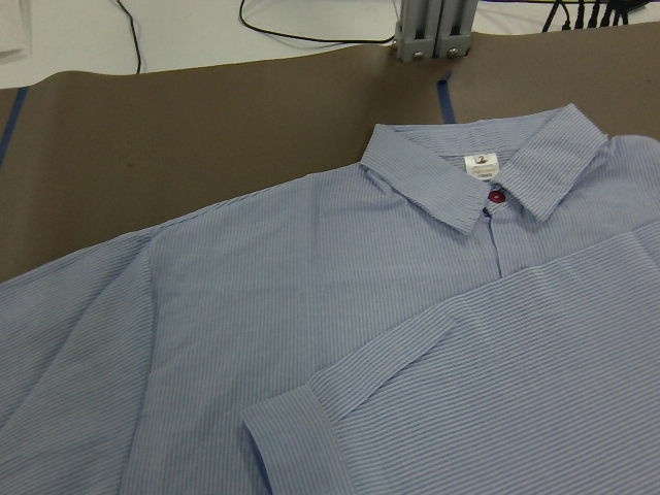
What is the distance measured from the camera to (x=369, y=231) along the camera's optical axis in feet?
1.18

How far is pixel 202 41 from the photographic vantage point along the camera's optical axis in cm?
65.4

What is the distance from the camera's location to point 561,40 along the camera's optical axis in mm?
455

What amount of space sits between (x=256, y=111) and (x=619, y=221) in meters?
0.31

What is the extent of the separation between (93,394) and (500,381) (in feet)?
0.85

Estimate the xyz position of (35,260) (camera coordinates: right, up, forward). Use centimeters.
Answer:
(-22.6, -1.1, 36.4)

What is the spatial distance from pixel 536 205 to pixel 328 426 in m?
0.22

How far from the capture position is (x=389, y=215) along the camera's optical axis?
1.205 ft

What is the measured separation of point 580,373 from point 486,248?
10.3 centimetres

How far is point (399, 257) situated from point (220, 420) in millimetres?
164

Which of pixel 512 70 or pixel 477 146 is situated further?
pixel 512 70

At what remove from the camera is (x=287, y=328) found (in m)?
0.33

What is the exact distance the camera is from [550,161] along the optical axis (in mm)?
375

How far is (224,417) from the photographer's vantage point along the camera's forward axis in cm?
29.7

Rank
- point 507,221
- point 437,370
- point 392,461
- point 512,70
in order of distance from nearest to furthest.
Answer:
point 392,461
point 437,370
point 507,221
point 512,70

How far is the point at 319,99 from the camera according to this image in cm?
43.4

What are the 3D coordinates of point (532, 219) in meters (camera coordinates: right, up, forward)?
(0.152, 0.020, 0.360)

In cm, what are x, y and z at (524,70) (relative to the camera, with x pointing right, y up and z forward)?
(17.8, 16.1, 43.8)

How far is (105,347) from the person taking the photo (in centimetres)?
32.4

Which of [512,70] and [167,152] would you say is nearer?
[167,152]

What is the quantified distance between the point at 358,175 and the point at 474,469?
0.23 metres

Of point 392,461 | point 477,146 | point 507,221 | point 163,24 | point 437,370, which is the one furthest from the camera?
point 163,24

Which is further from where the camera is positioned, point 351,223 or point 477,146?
point 477,146
